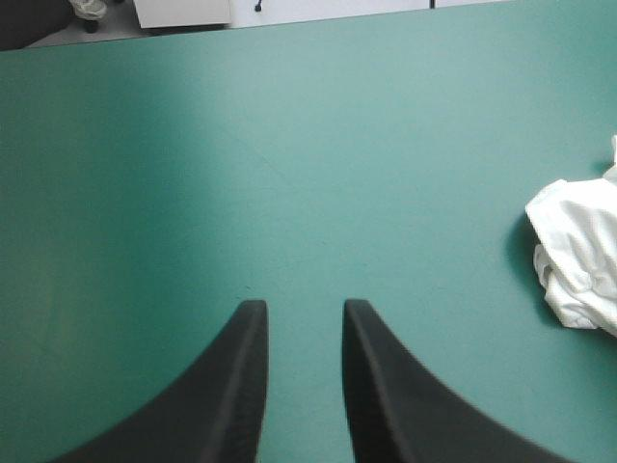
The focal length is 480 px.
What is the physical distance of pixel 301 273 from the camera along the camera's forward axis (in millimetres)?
452

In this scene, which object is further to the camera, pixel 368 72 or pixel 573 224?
pixel 368 72

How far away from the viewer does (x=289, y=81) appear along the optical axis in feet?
2.078

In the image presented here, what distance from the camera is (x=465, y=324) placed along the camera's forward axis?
0.427 m

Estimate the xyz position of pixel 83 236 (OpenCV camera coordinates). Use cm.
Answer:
(-21.5, 2.8, 46.8)

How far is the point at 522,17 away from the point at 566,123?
0.810 feet

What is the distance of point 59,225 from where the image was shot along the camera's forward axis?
476 millimetres

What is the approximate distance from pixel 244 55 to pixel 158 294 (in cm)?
37.5

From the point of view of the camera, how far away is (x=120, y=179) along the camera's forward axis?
516mm

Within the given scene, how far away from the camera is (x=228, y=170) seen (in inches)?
20.91

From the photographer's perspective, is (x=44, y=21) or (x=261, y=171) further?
(x=44, y=21)

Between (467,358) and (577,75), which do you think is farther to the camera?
(577,75)

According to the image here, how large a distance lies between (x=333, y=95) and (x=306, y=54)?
95 mm

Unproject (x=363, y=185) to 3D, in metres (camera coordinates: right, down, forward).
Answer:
(0.066, -0.024, 0.525)

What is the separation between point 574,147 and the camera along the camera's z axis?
0.575m

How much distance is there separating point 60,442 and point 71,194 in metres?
0.246

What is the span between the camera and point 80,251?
458 mm
